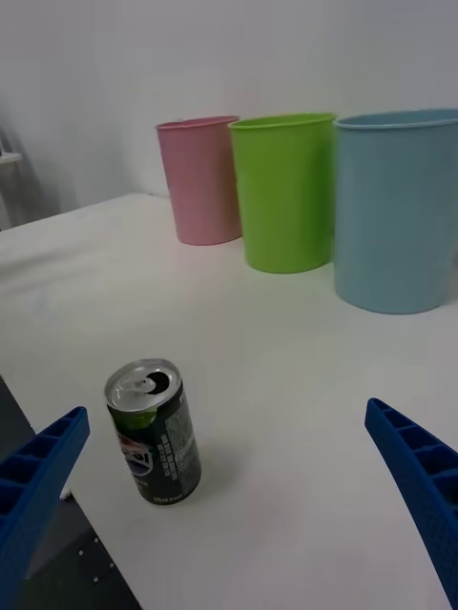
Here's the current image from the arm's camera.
Input: What's the camera depth reading for the can at [152, 430], in centimeters?
Output: The camera is 24.1 cm from the can at [152, 430].
Input: Is the surface at [164, 350] located more distant from the camera compared to the surface at [269, 416]?
Output: Yes.
Input: Between the surface at [147, 144] and the surface at [165, 432], which is at greater depth?
Output: The surface at [147, 144] is farther.
Input: Is the surface at [91, 412] located more distant from the camera compared to the surface at [371, 544]?
Output: Yes.
Input: distance from camera to the surface at [315, 429], in centimeters?
Output: Maybe 33.2 cm.
Input: I'd like to know the distance between the surface at [269, 416] and the can at [152, 430]. Give it in centimeters.
Output: About 14.3 cm, straight-line.
